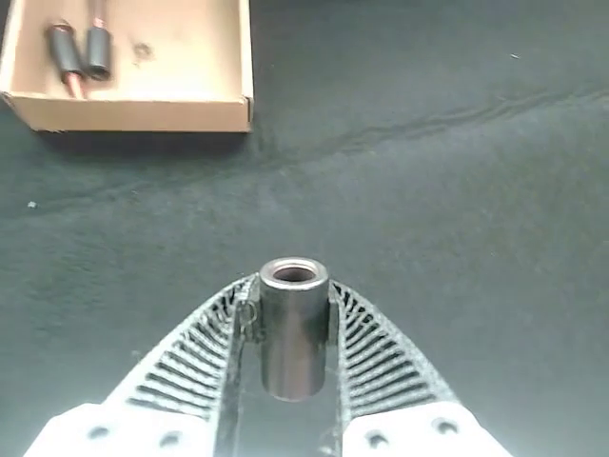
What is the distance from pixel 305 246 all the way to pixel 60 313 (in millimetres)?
162

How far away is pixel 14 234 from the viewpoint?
0.942 ft

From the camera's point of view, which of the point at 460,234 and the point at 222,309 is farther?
the point at 460,234

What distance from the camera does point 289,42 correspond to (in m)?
0.378

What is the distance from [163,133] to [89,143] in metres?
0.052

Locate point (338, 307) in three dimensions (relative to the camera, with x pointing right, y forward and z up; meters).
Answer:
(0.010, 0.119, -0.023)

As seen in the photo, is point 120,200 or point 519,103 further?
point 519,103

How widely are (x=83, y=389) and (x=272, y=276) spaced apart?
0.198 metres

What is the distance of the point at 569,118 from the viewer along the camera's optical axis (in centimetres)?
37.7

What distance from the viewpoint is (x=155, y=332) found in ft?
0.892

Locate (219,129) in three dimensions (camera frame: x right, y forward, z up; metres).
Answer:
(-0.062, 0.328, 0.071)

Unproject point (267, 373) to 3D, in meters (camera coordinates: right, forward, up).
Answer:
(-0.010, 0.129, -0.045)

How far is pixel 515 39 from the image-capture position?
408 mm

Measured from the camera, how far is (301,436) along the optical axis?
25.9 cm

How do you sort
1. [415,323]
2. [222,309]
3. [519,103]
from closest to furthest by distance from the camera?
[222,309] < [415,323] < [519,103]

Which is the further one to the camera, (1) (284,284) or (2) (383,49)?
(2) (383,49)

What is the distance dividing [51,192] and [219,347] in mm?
258

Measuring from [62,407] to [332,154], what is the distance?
244mm

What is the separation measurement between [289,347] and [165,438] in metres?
0.052

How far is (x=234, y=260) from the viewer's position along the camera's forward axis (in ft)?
0.969

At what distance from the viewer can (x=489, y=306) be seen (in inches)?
11.91

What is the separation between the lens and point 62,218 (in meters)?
0.295

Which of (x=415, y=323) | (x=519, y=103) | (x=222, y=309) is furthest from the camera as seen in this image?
(x=519, y=103)
